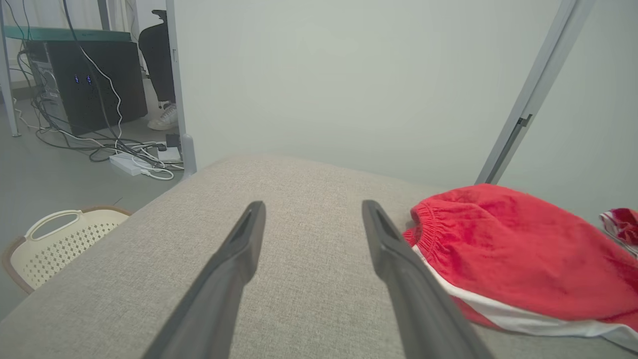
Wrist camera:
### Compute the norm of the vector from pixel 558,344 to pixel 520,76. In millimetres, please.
675 mm.

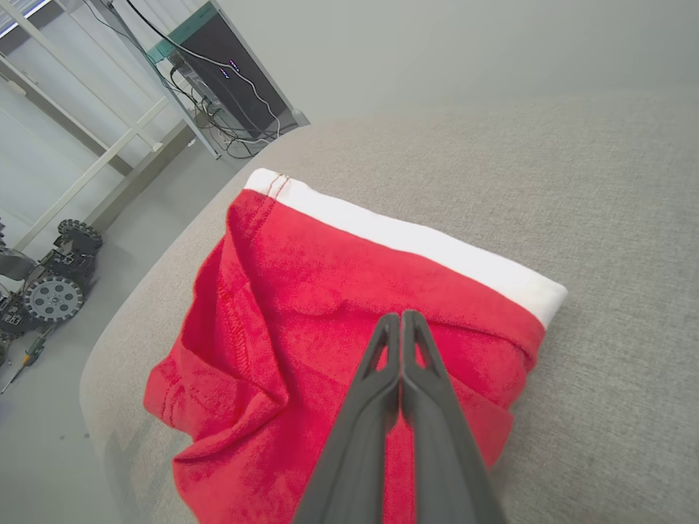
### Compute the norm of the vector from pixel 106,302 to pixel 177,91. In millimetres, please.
908 mm.

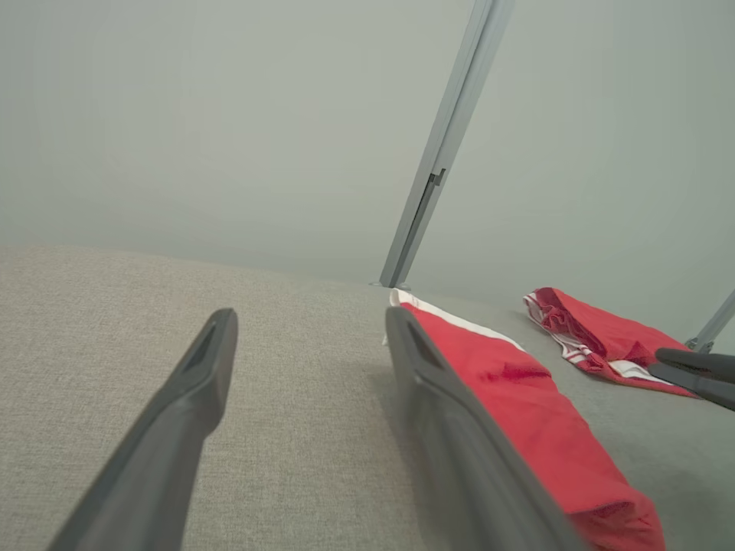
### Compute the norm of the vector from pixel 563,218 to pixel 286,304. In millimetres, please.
765 mm.

